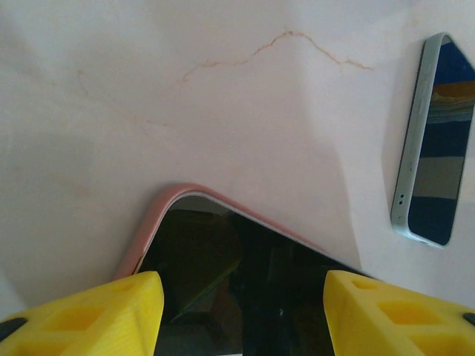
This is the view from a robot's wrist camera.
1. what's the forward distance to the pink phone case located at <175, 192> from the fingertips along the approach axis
It's 2.5 centimetres.
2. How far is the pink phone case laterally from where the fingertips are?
Around 2.5 centimetres left.
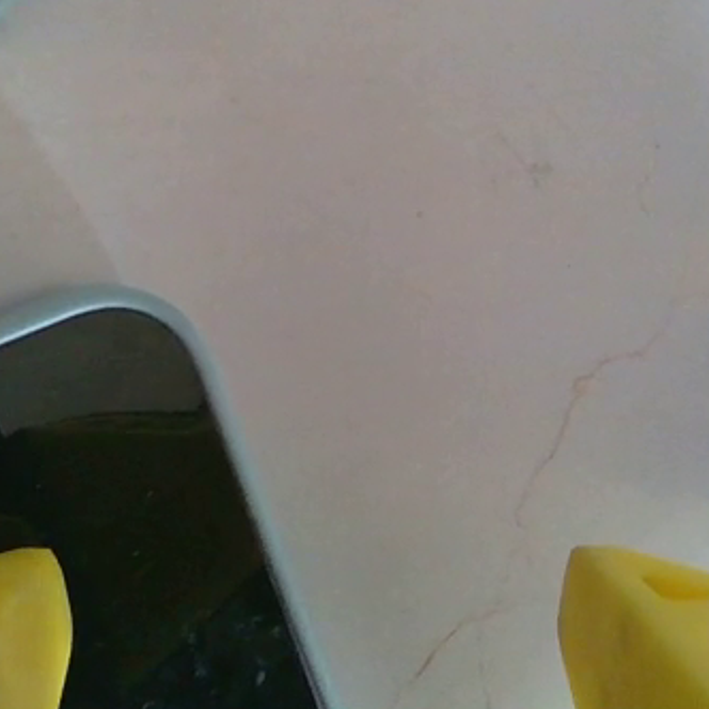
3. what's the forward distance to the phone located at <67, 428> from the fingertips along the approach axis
It's 1.7 centimetres.
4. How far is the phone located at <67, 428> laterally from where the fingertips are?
Around 3.1 centimetres left.
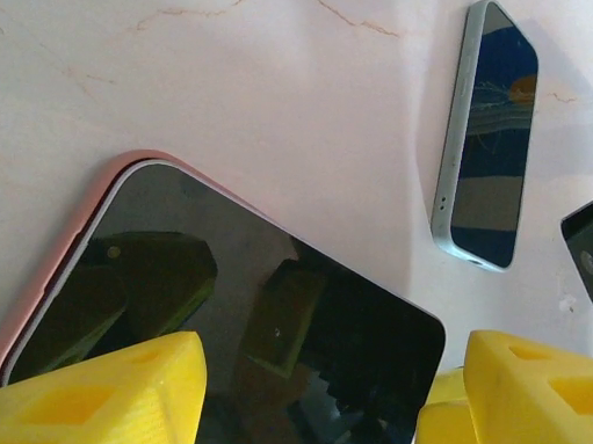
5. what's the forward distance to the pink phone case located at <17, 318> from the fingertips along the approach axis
It's 1.6 centimetres.
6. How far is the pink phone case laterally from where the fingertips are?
Around 7.7 centimetres left.
